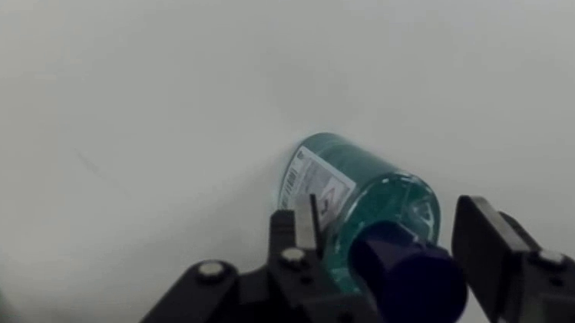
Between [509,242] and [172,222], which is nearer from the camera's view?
[509,242]

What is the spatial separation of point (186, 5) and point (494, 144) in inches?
5.93

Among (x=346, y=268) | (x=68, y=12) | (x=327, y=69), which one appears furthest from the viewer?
(x=327, y=69)

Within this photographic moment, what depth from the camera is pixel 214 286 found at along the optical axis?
0.114 m

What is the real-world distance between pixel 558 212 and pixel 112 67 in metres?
0.218

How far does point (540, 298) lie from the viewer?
0.103 meters

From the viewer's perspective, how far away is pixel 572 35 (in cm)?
24.2

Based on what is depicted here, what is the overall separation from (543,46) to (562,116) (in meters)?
0.035

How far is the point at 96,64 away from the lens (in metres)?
0.209

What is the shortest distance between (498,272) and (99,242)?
6.33 inches

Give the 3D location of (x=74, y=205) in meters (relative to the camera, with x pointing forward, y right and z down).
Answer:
(0.218, -0.089, 0.018)

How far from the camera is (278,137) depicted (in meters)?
0.228

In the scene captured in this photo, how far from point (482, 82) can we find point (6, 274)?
0.223 metres

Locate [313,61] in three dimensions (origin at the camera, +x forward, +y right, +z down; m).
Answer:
(0.224, 0.011, -0.042)

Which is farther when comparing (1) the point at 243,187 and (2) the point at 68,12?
(1) the point at 243,187

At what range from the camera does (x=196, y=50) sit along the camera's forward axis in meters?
0.215

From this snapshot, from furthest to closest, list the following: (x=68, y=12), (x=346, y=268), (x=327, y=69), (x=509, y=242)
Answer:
1. (x=327, y=69)
2. (x=68, y=12)
3. (x=346, y=268)
4. (x=509, y=242)

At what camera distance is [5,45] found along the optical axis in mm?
202

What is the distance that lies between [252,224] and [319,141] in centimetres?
4.9

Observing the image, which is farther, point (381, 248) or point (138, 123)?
point (138, 123)

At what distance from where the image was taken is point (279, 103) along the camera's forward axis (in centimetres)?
22.5

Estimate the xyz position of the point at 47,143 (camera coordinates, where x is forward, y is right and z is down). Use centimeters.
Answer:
(21.2, -9.7, -0.7)

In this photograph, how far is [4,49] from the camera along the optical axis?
0.664ft
